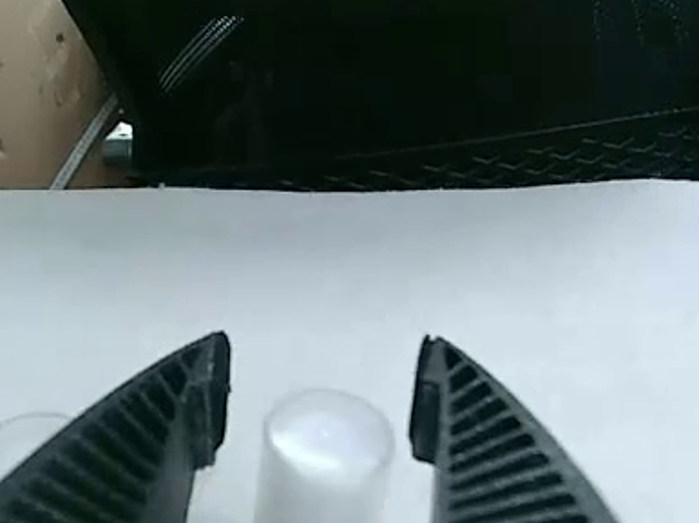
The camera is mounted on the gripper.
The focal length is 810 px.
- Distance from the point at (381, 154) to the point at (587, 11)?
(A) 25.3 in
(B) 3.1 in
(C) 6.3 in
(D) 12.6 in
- C
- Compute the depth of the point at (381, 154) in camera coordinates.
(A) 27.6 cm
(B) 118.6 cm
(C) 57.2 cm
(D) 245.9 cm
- C
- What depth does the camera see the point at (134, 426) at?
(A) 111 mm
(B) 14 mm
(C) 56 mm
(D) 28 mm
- A
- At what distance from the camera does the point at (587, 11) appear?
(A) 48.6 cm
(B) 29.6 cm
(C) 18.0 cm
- A
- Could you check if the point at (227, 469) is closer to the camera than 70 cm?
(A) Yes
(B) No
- A
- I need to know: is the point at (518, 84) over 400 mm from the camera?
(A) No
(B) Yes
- B
